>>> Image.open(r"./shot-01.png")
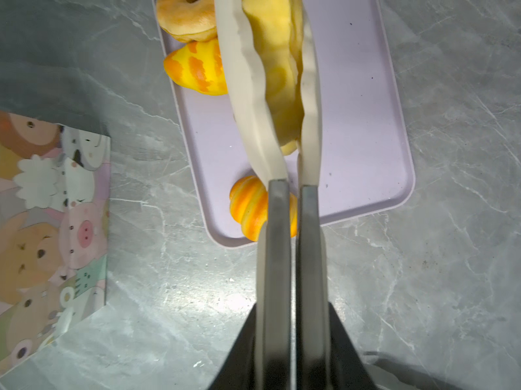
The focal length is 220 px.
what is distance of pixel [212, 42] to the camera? Pixel [212, 42] is at a depth of 9.7 inches.
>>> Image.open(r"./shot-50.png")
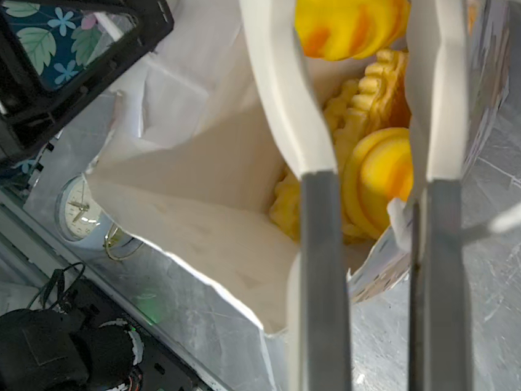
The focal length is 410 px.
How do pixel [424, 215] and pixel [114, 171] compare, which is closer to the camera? The nearer to the camera, of pixel [424, 215] and pixel [114, 171], is pixel [424, 215].
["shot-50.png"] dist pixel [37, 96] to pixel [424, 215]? The distance separating pixel [37, 96] and pixel [424, 215] is roughly 6.4 inches.
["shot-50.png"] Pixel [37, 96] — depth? From the lens, pixel [37, 96] is about 7.2 inches away.
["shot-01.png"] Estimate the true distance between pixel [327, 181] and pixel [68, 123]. Measured point to point, pixel [327, 181] and pixel [68, 123] are 13.4 inches apart.
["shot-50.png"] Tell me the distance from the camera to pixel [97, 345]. As far as I can tell, pixel [97, 345] is 19.3 inches from the camera.
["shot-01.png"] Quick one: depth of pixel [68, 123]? Pixel [68, 123] sits 12.6 inches from the camera.
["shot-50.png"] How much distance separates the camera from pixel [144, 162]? Measured from the camera, pixel [144, 162] is 9.3 inches away.
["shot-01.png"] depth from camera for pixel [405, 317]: From where the picture was taken, pixel [405, 317] is about 10.5 inches away.
